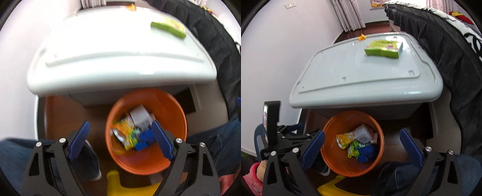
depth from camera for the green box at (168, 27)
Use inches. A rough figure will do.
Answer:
about 9 inches
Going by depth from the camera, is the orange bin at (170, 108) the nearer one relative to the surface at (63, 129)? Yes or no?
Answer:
yes
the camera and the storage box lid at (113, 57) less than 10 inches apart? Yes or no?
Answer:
yes
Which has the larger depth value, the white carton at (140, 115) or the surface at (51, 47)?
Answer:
the white carton at (140, 115)
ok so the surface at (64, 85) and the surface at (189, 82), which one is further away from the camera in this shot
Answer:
the surface at (189, 82)
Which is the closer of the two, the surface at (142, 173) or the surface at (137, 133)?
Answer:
the surface at (142, 173)
